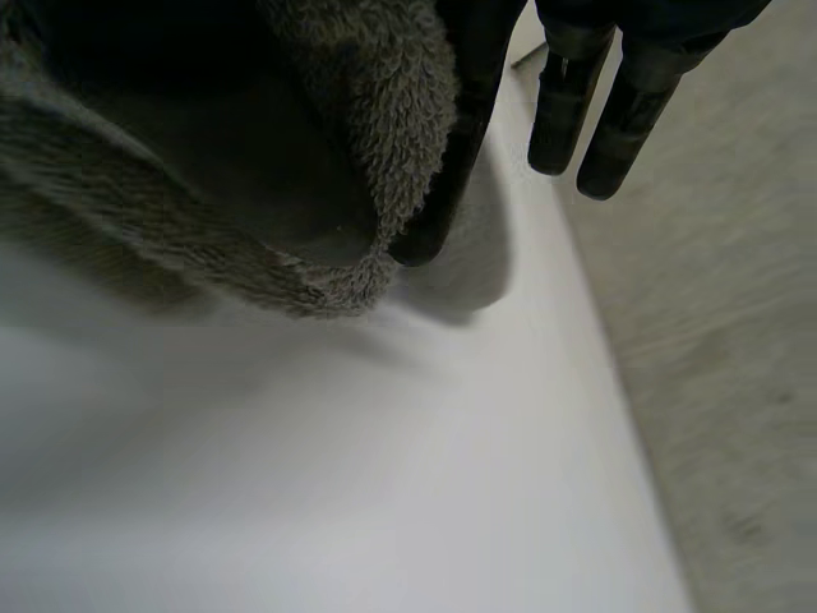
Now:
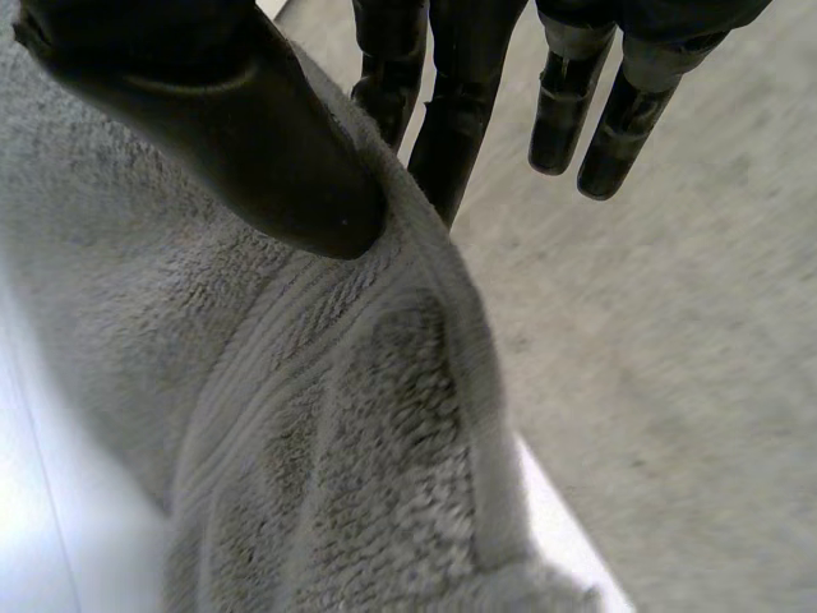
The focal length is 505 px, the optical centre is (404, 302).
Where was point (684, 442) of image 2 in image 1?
out of view
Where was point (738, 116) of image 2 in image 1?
out of view
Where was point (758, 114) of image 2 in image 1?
out of view
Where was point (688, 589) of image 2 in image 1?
out of view
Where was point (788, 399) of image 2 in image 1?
out of view
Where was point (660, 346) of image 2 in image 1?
out of view
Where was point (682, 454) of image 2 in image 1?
out of view
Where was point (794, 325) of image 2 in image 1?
out of view
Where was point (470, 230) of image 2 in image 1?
[718, 355]
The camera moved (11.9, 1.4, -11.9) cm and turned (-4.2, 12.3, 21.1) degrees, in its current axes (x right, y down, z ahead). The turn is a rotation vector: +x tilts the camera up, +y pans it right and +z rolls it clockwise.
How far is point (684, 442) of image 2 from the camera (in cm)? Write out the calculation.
In image 1: out of view, so can't triangulate
Estimated depth ≈ 57.1 cm
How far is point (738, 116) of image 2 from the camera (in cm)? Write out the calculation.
In image 1: out of view, so can't triangulate
Estimated depth ≈ 55.9 cm
